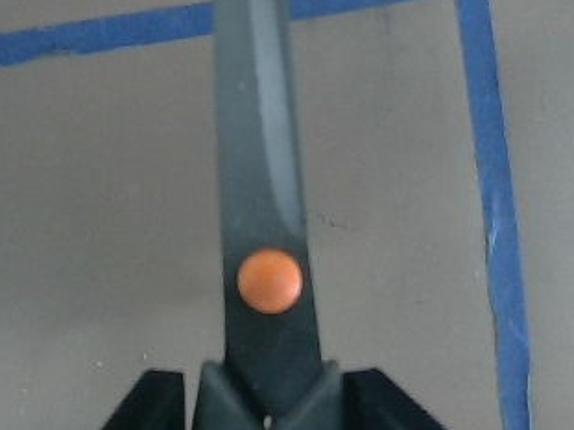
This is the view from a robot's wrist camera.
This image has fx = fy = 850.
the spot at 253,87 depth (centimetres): 14
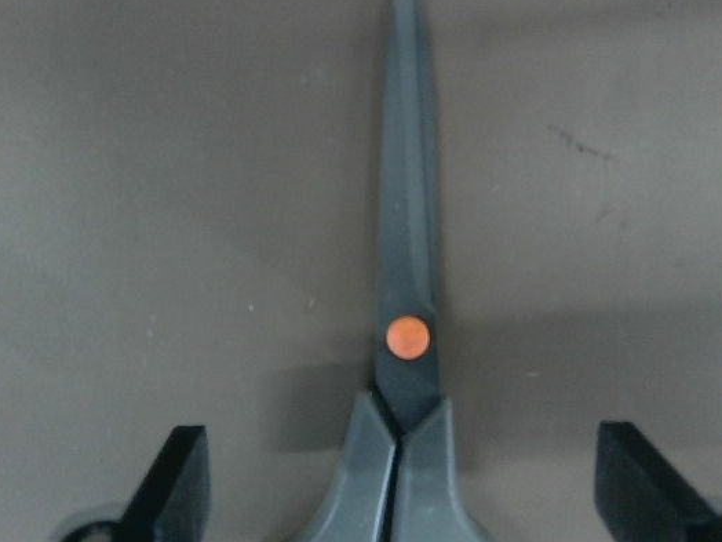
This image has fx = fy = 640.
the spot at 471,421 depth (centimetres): 16
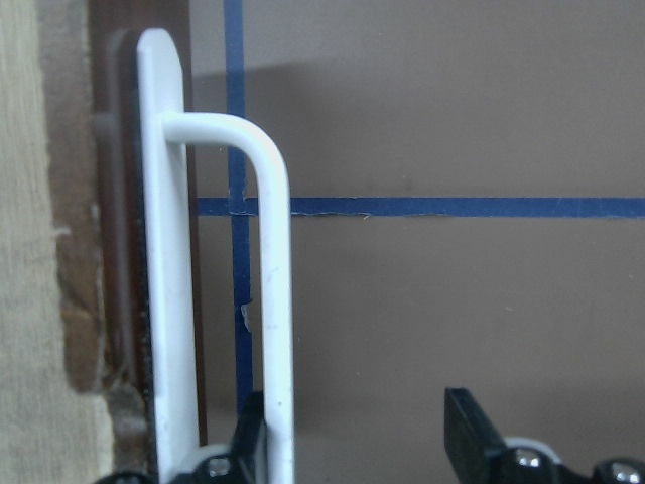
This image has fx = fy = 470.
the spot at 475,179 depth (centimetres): 23
